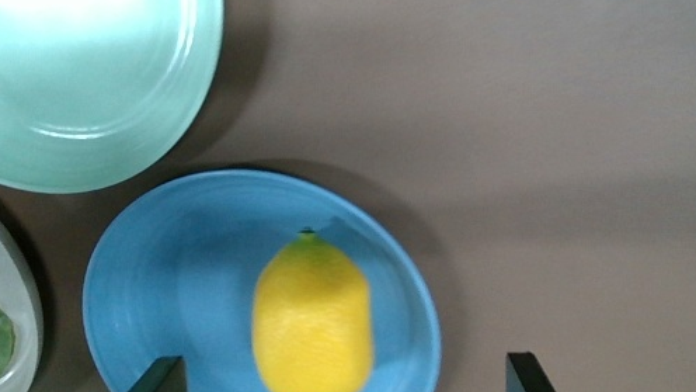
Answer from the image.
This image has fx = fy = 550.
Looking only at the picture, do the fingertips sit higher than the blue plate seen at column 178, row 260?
No
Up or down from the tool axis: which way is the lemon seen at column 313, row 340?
Down
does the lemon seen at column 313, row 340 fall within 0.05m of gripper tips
No
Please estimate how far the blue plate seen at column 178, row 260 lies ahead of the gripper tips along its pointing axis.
About 14cm
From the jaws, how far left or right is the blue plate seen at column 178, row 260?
10cm to the left
